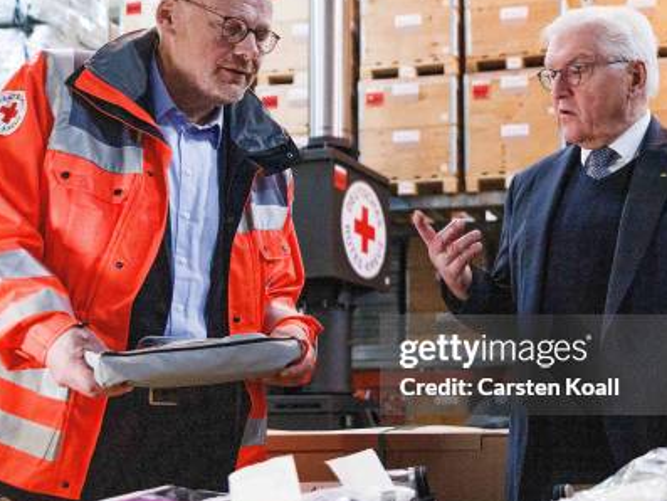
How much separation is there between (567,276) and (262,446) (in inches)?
23.8

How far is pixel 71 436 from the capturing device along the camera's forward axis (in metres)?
1.60

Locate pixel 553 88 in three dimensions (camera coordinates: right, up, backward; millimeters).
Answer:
(389, 287, -2101)

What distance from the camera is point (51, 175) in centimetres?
163

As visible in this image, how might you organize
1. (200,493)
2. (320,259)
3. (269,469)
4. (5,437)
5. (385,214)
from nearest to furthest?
(269,469) < (200,493) < (5,437) < (320,259) < (385,214)

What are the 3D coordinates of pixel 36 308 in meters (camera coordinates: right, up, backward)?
(-0.37, -0.07, -1.47)

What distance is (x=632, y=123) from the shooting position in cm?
211

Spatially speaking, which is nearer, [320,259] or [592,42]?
[592,42]

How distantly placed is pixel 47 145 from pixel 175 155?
0.64 feet

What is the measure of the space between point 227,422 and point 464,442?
819 mm

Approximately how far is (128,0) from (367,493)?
6.10 m

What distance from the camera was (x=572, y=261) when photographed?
6.67ft

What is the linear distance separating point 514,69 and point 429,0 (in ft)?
1.96

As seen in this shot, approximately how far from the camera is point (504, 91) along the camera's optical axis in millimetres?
6196

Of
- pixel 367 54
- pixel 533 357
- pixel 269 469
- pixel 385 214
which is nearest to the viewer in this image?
pixel 269 469

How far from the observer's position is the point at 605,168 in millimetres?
2101

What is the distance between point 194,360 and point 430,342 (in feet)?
1.62

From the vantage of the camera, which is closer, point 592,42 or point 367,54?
point 592,42

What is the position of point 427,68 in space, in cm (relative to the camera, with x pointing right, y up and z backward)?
(51, 100, -647)

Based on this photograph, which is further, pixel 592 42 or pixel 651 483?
pixel 592 42

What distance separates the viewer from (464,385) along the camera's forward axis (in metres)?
1.66

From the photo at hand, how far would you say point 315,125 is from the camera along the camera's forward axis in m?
4.72

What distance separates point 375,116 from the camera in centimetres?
637
